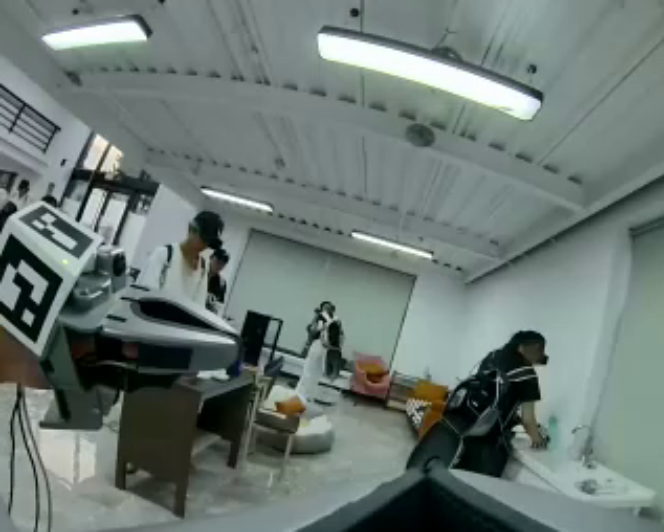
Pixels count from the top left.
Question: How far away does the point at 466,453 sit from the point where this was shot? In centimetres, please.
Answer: 146.2 centimetres

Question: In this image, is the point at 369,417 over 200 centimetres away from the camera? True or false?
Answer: True

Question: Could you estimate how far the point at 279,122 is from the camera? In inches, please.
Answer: 123.8 inches

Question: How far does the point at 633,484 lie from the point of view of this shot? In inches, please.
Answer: 36.3 inches

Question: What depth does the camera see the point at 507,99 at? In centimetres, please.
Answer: 139.9 centimetres

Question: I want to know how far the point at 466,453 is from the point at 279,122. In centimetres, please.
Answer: 322.4 centimetres

